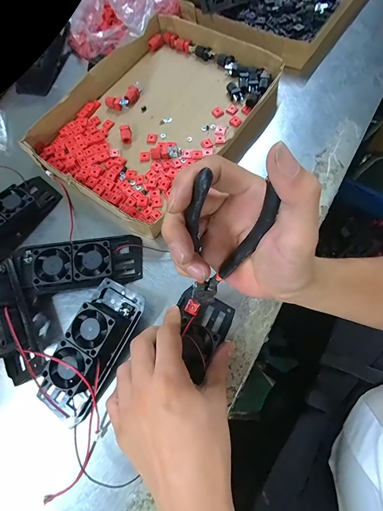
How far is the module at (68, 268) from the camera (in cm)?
30.6
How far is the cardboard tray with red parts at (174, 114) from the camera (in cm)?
38.3
